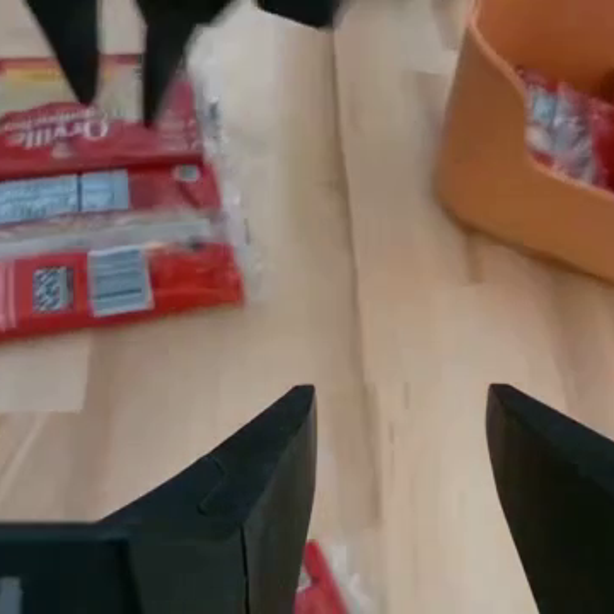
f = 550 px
Query: To centre the barcode at (115, 265), which direction would be counterproductive to pan, right or left?
Options: right | left
Result: right
Query: To bring the barcode at (115, 265) within the gripper's grasp, should the gripper travel toward the camera image's right side?
Options: no | yes
Result: no
